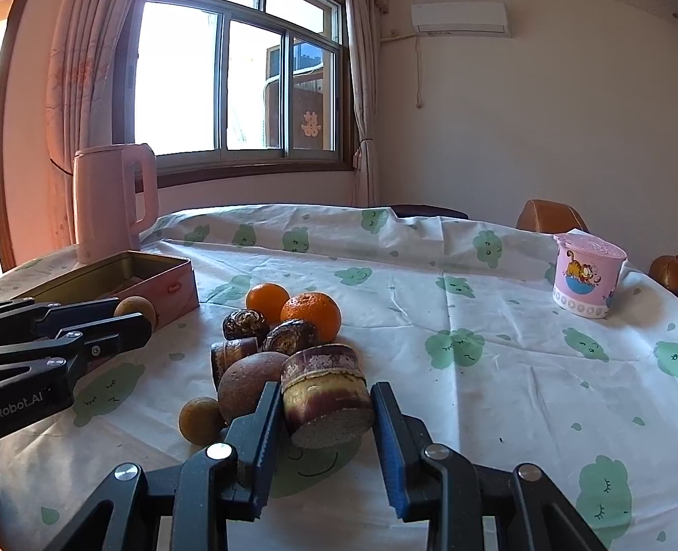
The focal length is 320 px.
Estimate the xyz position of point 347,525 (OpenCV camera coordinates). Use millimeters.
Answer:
(5, 103, 101)

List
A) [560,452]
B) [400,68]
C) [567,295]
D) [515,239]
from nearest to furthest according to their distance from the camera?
[560,452] → [567,295] → [515,239] → [400,68]

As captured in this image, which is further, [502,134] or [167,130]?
[502,134]

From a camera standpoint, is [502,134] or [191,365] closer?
[191,365]

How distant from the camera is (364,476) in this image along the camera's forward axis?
127 millimetres

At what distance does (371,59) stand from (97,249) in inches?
95.58

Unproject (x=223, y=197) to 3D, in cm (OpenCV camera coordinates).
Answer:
(-57.4, -40.6, 149.3)

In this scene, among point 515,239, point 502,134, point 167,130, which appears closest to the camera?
point 515,239

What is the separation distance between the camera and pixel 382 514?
0.106 m

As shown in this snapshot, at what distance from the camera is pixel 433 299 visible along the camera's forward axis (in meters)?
0.319

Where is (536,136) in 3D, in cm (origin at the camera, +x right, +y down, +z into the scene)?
(146.1, -107.1, 185.8)

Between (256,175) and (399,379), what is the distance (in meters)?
1.652

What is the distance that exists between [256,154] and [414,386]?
1.767 m

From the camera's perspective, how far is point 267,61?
1.631m

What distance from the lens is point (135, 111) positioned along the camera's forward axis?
41.42 inches

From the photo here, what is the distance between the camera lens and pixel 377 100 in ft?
7.866

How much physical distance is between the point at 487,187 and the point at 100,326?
2.515m

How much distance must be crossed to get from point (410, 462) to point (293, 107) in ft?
7.070

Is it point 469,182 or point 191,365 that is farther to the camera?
point 469,182

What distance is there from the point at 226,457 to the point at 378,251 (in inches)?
15.55

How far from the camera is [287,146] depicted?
6.198 ft

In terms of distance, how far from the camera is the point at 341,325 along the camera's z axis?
0.871 ft

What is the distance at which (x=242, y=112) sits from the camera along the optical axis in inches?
62.74
